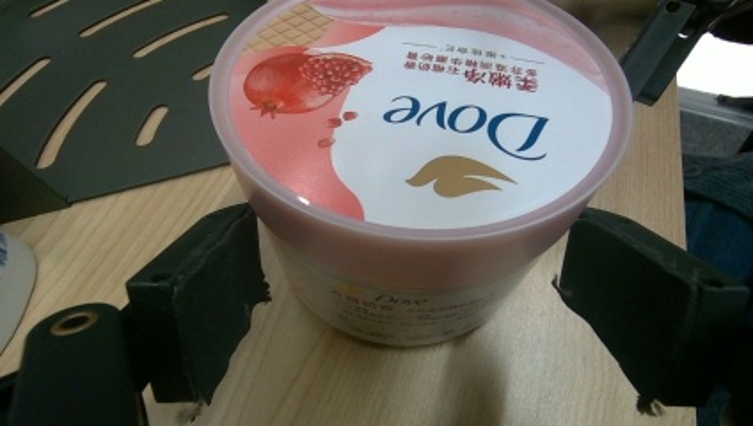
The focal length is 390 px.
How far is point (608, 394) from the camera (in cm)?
11.9
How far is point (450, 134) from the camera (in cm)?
7.2
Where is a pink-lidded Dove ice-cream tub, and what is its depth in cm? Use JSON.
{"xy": [425, 134], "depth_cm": 7.2}
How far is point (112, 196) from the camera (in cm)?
15.9
